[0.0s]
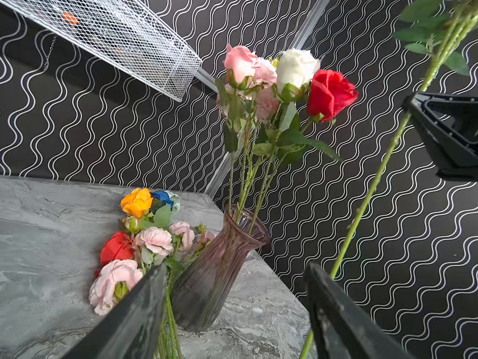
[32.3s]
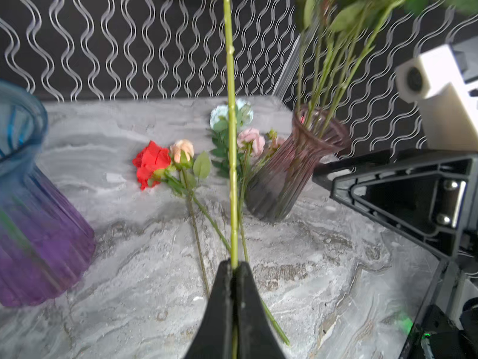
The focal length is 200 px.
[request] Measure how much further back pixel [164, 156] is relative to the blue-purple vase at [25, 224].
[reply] ~226 millimetres
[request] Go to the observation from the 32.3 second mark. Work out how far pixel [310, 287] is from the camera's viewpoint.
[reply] ~377 millimetres
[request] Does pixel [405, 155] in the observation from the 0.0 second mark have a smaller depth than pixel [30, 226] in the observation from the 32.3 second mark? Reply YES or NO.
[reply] NO
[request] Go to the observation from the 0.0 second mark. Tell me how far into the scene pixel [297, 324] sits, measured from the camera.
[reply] ~575 millimetres
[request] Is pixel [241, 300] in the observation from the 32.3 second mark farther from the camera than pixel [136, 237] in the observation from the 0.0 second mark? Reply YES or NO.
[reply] NO
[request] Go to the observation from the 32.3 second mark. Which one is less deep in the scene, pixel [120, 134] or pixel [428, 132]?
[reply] Pixel [428, 132]
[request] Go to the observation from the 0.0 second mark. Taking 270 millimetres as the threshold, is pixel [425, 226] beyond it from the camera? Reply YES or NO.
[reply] YES
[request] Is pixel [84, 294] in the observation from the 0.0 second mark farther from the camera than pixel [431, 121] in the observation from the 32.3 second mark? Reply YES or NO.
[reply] YES
